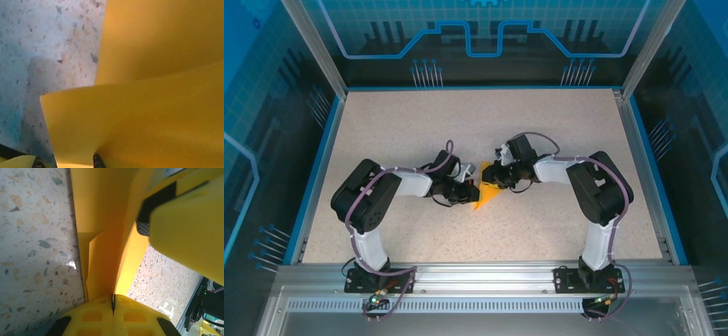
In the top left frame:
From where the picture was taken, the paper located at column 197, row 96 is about 85 mm away.
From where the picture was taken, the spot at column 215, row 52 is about 81 mm away.
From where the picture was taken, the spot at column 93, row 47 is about 113 mm away.
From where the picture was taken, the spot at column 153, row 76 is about 97 mm away.
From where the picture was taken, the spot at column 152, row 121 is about 90 mm away.
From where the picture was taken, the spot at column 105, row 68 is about 112 mm away.
